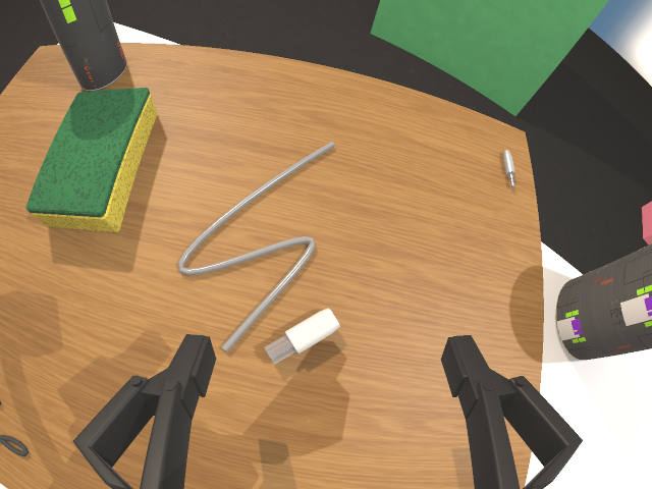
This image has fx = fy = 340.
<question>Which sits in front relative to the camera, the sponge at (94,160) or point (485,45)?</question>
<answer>It looks like the sponge at (94,160) is nearer.</answer>
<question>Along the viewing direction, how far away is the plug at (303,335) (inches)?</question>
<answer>Approximately 7.4 in.</answer>
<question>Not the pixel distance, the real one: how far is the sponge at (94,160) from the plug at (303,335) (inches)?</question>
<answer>The distance is about 7.2 in.</answer>
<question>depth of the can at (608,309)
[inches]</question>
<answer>The can at (608,309) sits about 6.9 in away.</answer>
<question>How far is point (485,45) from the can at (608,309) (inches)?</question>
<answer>approx 61.6 in</answer>
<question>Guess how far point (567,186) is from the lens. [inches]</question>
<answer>Its depth is about 54.5 in.</answer>
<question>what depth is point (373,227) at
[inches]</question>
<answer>9.2 in from the camera.</answer>
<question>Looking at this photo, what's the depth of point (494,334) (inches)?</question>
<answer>The depth is 8.6 in.</answer>
